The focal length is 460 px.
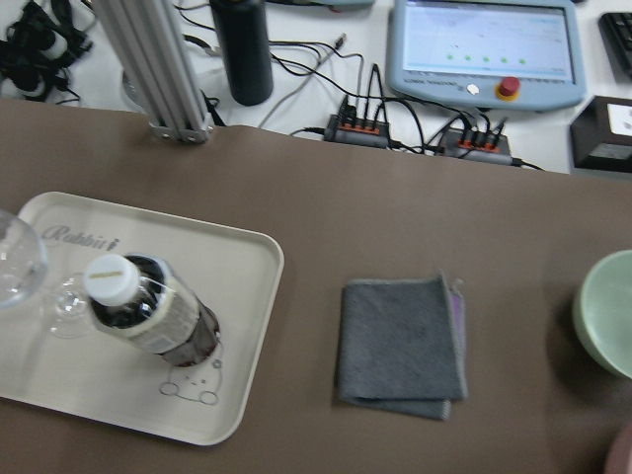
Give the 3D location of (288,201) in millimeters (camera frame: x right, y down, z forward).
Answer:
(-33, -39, 536)

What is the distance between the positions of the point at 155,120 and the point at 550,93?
0.61 m

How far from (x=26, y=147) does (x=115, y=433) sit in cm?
36.5

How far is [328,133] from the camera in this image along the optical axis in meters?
0.67

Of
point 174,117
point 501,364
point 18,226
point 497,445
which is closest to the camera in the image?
point 18,226

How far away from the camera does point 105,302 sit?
29.5 centimetres

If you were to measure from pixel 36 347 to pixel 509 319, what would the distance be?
49.3 cm

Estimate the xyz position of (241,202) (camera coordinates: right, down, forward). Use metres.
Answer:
(-0.089, -0.038, 0.534)

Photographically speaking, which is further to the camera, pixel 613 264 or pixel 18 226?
pixel 613 264

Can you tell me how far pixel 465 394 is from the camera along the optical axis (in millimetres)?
447

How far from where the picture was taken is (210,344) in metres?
0.45

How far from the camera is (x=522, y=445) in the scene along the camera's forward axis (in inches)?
17.17

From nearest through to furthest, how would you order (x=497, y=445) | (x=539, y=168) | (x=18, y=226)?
(x=18, y=226), (x=497, y=445), (x=539, y=168)

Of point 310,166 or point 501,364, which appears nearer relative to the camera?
point 501,364

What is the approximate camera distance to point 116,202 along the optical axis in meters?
0.53

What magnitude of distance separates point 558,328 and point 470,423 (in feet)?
0.46

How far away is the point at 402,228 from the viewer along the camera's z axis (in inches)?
20.66

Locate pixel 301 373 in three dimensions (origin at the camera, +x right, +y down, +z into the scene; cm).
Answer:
(-1.6, 14.0, 46.1)

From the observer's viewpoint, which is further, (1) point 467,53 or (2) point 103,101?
(1) point 467,53

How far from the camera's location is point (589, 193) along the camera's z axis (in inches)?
21.47

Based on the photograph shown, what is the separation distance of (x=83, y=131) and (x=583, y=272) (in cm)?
61.7

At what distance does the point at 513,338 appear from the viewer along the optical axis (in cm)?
47.6

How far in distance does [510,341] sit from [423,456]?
0.15 m
